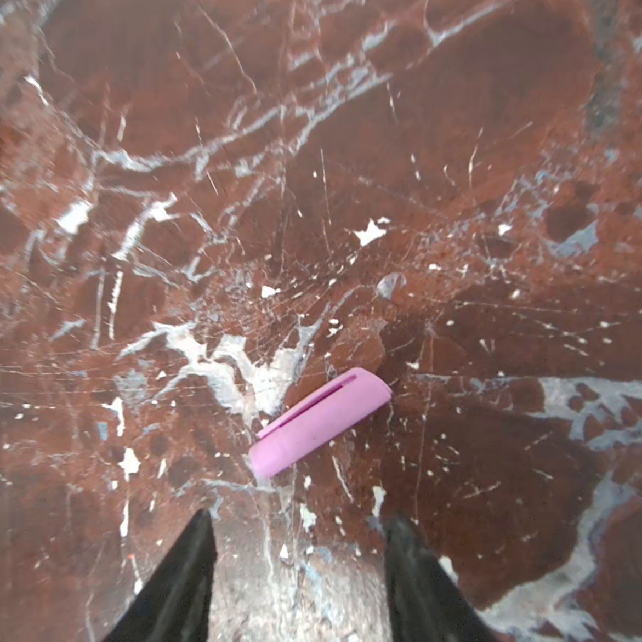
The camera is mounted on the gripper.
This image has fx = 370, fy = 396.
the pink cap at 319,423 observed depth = 140 mm
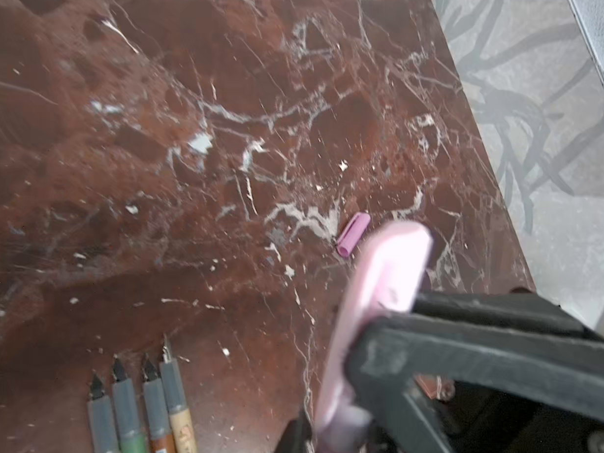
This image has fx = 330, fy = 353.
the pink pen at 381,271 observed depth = 75 mm
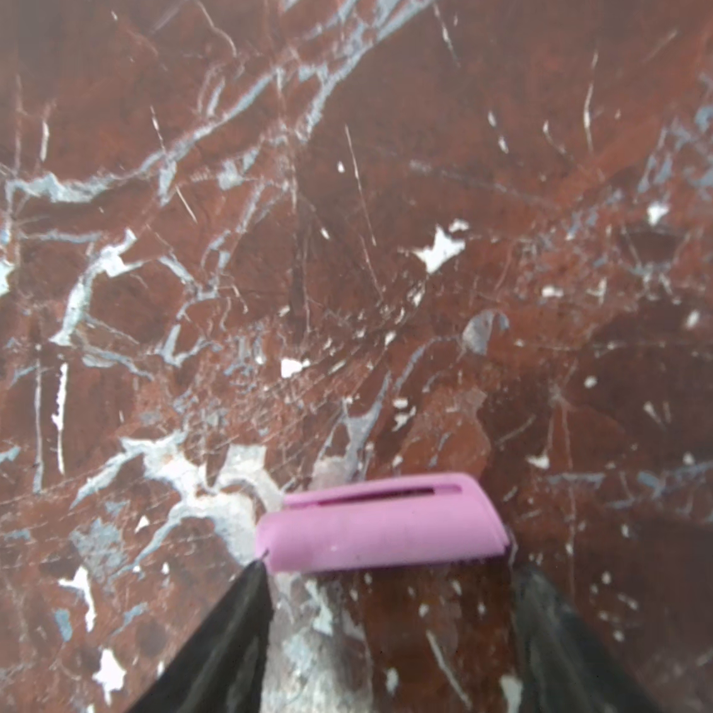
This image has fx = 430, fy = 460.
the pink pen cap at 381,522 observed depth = 99 mm
